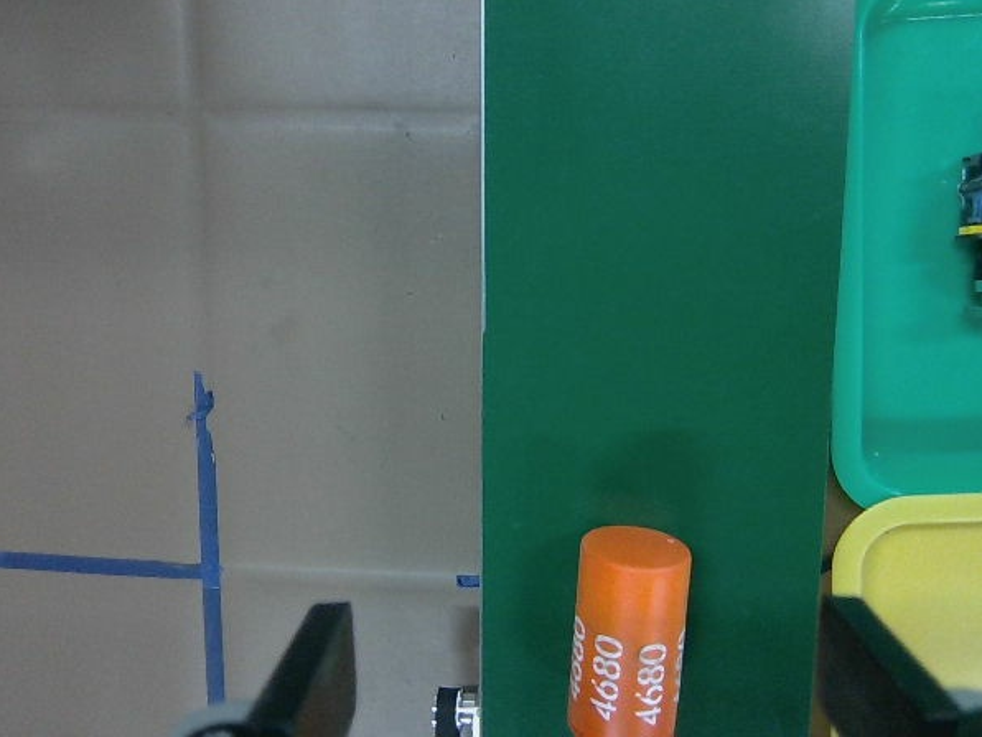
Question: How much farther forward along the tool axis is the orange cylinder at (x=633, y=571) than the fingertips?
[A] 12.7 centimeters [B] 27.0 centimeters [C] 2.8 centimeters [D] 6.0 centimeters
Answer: [A] 12.7 centimeters

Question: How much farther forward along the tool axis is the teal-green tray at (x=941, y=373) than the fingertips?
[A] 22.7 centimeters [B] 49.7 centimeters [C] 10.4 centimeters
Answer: [A] 22.7 centimeters

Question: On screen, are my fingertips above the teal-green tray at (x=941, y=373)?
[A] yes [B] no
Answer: [B] no

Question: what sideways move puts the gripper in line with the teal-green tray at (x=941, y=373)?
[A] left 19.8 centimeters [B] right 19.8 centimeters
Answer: [B] right 19.8 centimeters

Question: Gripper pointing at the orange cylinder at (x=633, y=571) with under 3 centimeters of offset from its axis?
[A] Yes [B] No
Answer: [B] No

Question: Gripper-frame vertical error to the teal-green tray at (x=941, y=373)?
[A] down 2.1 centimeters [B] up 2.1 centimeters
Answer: [B] up 2.1 centimeters

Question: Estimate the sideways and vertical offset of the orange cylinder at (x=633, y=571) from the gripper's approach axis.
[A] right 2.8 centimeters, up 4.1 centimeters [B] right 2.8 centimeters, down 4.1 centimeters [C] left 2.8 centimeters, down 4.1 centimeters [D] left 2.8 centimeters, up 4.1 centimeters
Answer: [B] right 2.8 centimeters, down 4.1 centimeters

